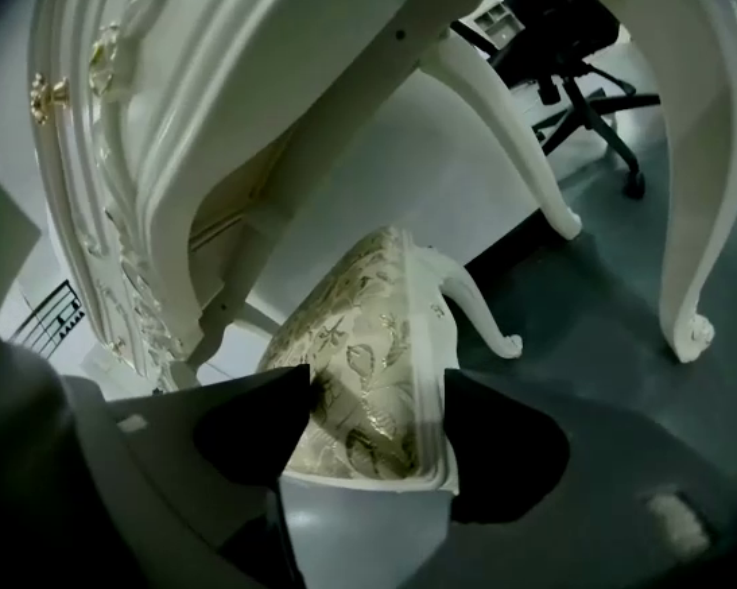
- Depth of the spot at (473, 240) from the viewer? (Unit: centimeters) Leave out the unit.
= 50.3
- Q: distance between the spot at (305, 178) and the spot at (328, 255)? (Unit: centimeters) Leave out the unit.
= 26.1
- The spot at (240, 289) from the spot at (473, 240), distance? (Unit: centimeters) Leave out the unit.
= 65.8
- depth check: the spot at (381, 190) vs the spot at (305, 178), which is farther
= spot at (381, 190)
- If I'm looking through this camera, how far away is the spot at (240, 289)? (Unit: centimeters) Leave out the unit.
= 52.3
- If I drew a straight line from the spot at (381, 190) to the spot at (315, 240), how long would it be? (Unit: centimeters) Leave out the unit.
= 22.9
